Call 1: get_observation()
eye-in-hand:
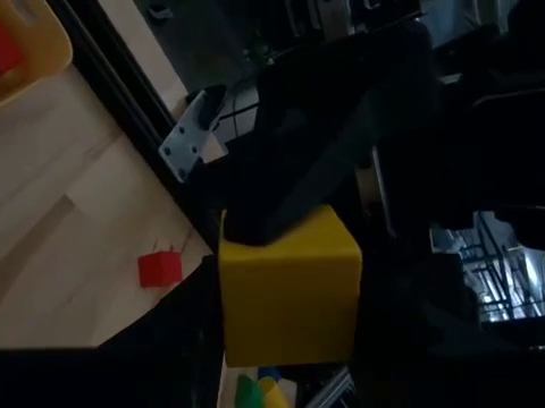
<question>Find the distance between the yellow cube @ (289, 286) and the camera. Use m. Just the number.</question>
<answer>0.078</answer>
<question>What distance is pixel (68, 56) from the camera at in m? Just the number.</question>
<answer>0.262</answer>
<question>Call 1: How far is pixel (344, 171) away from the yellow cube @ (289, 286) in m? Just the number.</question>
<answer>0.040</answer>
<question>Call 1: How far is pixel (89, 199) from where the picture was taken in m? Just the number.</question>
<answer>0.317</answer>
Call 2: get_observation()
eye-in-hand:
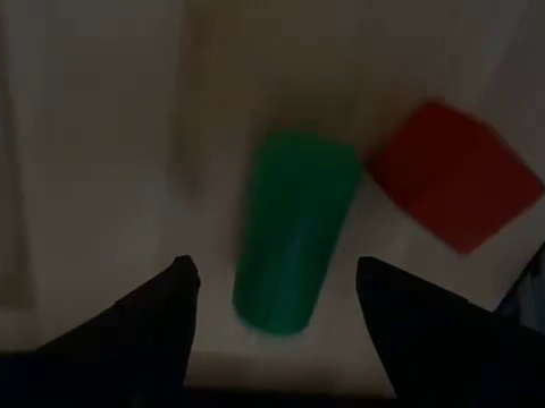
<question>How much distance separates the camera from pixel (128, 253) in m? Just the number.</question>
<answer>0.137</answer>
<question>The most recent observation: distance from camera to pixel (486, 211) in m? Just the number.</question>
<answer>0.112</answer>
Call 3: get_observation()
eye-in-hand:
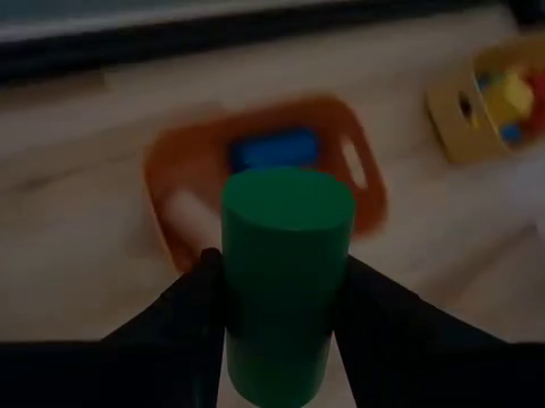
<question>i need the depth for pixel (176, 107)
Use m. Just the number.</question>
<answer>0.267</answer>
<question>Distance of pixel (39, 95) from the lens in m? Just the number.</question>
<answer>0.230</answer>
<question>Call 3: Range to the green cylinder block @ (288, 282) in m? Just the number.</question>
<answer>0.080</answer>
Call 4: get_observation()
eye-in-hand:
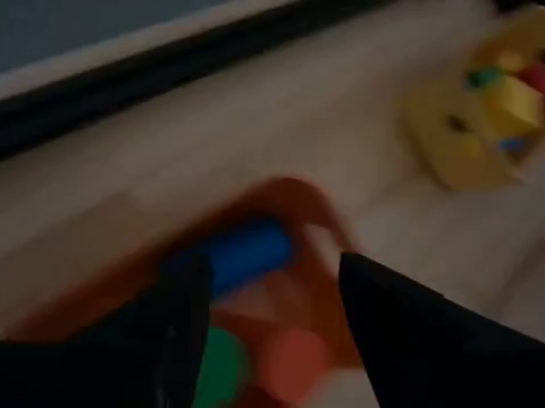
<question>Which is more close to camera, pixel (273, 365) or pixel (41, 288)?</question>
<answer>pixel (273, 365)</answer>
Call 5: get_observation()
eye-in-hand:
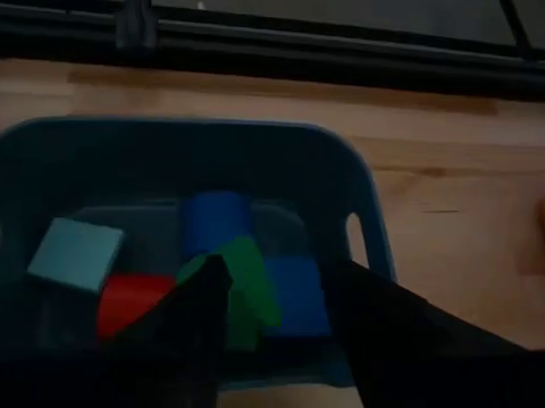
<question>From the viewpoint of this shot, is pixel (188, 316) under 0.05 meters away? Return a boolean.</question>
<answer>False</answer>
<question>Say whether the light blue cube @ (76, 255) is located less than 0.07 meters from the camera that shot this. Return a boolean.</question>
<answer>False</answer>
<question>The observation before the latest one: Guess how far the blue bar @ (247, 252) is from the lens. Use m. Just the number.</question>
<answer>0.180</answer>
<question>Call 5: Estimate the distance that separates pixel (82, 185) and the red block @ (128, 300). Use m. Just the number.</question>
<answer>0.061</answer>
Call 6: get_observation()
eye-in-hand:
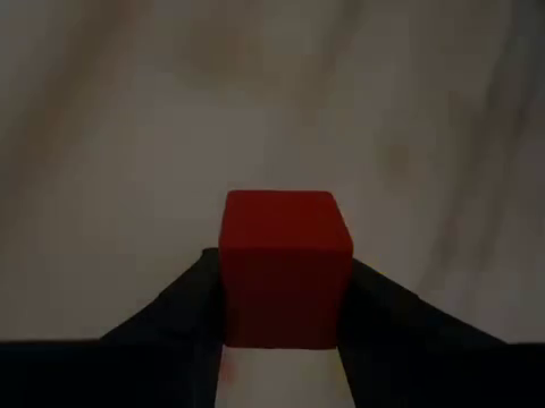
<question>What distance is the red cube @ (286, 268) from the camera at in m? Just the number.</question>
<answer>0.083</answer>
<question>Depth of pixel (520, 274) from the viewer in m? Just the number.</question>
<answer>0.286</answer>
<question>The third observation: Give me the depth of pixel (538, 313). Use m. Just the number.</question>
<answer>0.385</answer>
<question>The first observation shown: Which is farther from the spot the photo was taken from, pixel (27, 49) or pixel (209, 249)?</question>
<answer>pixel (209, 249)</answer>
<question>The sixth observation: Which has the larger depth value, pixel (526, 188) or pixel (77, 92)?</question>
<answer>pixel (526, 188)</answer>
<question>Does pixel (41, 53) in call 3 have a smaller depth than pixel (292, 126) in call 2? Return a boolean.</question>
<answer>False</answer>
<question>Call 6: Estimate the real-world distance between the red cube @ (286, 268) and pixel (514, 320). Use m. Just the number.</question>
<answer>0.271</answer>
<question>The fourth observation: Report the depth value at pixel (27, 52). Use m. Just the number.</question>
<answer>0.170</answer>
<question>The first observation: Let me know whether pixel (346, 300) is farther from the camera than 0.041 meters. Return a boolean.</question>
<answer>True</answer>
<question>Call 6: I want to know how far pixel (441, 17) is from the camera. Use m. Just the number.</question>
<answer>0.292</answer>
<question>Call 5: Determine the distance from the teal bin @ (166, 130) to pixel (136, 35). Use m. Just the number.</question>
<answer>0.090</answer>
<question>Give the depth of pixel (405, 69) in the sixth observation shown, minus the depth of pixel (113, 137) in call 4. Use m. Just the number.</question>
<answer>0.082</answer>
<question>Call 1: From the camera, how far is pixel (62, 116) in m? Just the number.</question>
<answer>0.316</answer>
